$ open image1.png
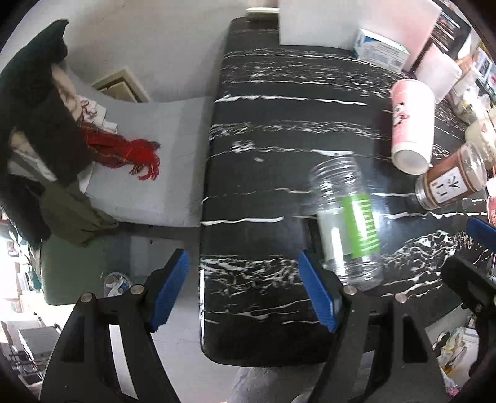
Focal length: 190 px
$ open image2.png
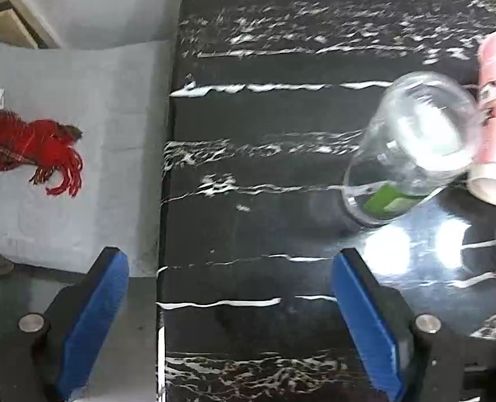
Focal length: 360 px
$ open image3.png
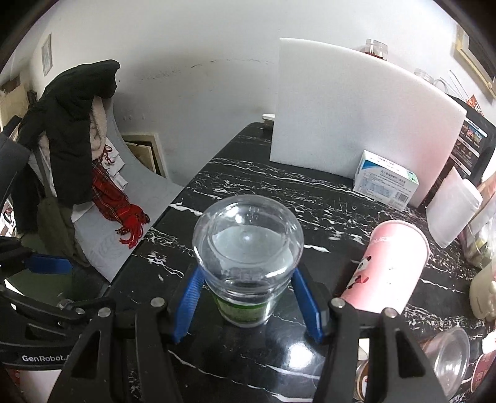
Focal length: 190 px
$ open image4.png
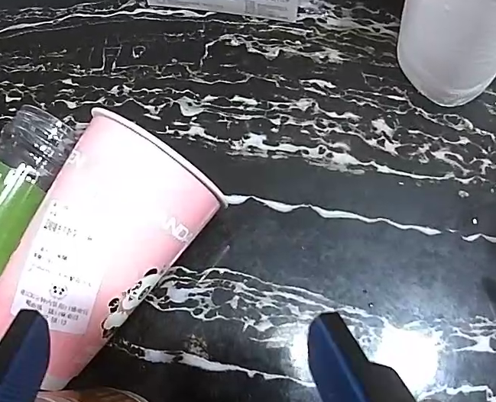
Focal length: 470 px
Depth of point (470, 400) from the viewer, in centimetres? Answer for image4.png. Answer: 24.9 centimetres
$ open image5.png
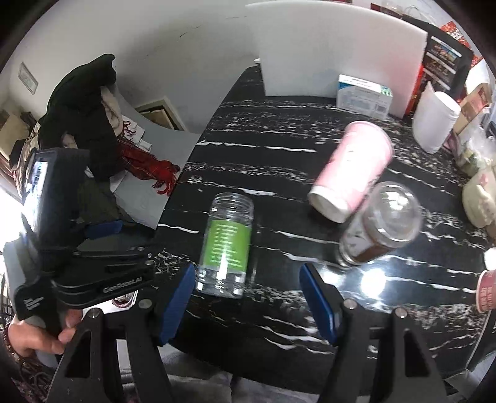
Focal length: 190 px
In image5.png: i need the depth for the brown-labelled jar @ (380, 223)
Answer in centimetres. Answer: 13.0 centimetres
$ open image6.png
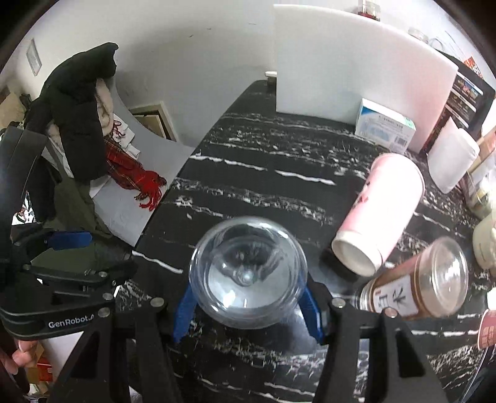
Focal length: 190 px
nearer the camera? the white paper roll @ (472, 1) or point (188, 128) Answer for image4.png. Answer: the white paper roll @ (472, 1)
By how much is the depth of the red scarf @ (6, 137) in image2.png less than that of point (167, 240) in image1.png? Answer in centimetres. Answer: 42.6 centimetres
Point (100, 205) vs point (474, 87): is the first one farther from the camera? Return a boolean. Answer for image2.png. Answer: true
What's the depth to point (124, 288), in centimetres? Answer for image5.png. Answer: 11.5 centimetres
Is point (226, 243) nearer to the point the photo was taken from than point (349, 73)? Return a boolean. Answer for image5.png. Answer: true
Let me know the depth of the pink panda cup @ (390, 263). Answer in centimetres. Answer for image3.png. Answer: 14.1 centimetres
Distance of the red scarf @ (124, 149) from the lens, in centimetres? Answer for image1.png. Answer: 58.4 centimetres
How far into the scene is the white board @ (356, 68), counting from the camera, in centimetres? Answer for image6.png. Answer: 23.4 centimetres
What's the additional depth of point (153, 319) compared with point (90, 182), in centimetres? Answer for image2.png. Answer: 41.8 centimetres
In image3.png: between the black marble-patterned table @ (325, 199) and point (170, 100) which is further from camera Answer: point (170, 100)
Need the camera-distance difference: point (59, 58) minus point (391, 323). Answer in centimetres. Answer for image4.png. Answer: 7.4 centimetres
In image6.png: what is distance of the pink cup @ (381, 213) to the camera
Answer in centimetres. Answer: 16.0 centimetres
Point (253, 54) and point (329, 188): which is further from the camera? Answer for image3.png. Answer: point (253, 54)
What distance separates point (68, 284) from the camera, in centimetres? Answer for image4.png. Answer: 21.0 centimetres
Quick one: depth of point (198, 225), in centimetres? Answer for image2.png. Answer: 29.2 centimetres
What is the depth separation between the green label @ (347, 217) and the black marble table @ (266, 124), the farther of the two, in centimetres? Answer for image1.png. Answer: 10.1 centimetres
